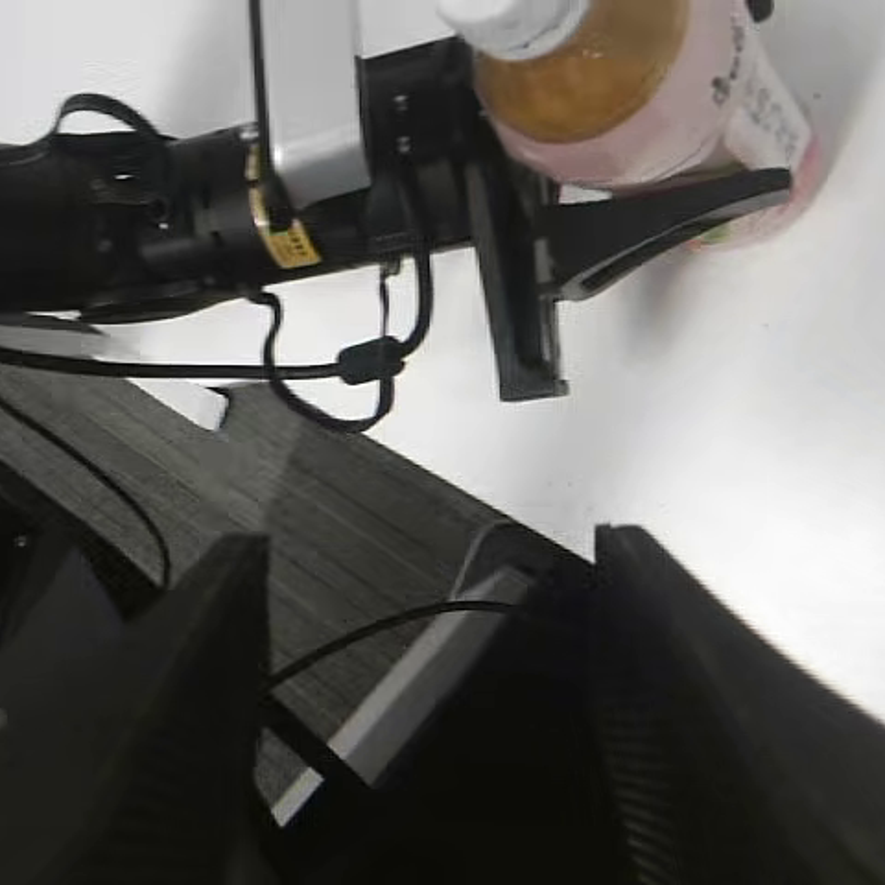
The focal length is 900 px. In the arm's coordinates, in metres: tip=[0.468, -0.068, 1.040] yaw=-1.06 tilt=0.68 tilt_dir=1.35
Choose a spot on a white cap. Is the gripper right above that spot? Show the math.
White cap: pixel (506, 28)
Where the gripper would land: (776, 477)
Gap right in the image: about -0.014 m
Gap up in the image: about 0.100 m
Image right, in the arm's axes = (cos(yaw), sin(yaw)) = (cos(-1.06), sin(-1.06)) = (0.489, -0.872)
Image up, in the arm's axes = (-sin(yaw), cos(yaw)) = (0.872, 0.489)
Move = gap right * image right + gap up * image up = -0.014 * (0.489, -0.872) + 0.100 * (0.872, 0.489) = (0.080, 0.061) m
New position = tip + move = (0.468, -0.068) + (0.080, 0.061) = (0.548, -0.007) m
Distance to move = sqrt(0.080^2 + 0.061^2) = 0.101 m
Lined up (within 0.02 m)? 0.101 >= 0.02, so no
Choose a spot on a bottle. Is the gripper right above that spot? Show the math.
Bottle: pixel (622, 96)
Where the gripper would land: (776, 477)
Gap right in the image: about -0.004 m
Gap up in the image: about 0.096 m
Image right, in the arm's axes = (cos(yaw), sin(yaw)) = (cos(-1.06), sin(-1.06)) = (0.489, -0.872)
Image up, in the arm's axes = (-sin(yaw), cos(yaw)) = (0.872, 0.489)
Move = gap right * image right + gap up * image up = -0.004 * (0.489, -0.872) + 0.096 * (0.872, 0.489) = (0.082, 0.050) m
New position = tip + move = (0.468, -0.068) + (0.082, 0.050) = (0.550, -0.018) m
Distance to move = sqrt(0.082^2 + 0.050^2) = 0.096 m
Lined up (within 0.02 m)? 0.096 >= 0.02, so no
